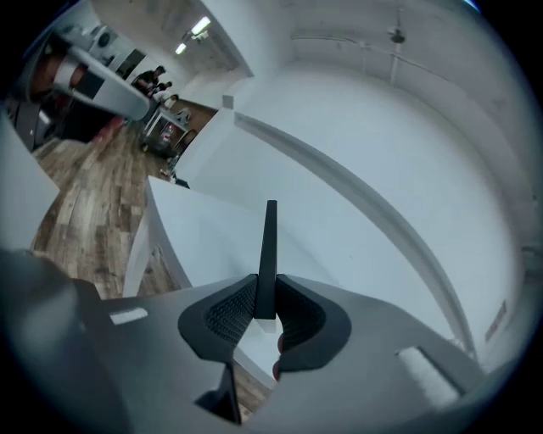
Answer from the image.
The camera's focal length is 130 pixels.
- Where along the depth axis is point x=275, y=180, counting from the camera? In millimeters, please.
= 1224
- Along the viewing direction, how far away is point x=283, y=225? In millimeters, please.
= 1116
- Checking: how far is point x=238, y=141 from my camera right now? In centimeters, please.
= 152.7
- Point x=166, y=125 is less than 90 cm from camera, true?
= No.
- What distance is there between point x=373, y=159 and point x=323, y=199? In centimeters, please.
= 53.0
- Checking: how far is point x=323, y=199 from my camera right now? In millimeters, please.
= 1020
